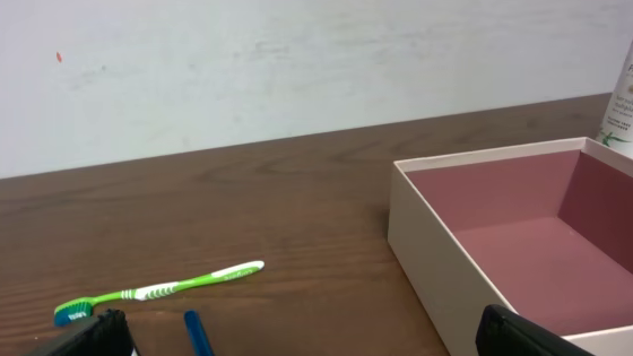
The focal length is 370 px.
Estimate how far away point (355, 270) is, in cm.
34.5
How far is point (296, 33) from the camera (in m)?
0.541
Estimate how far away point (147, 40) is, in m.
0.511
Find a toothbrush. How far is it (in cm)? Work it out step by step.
Position in the image: (77, 309)
Edge pixels: (55, 316), (258, 261)
Apparent size = √((258 - 55)² + (316 - 261)²) = 210 px
Physical size ≈ 18.0 cm
Depth = focal length · physical size / apparent size = 370 · 18.0 / 210 = 31.7 cm
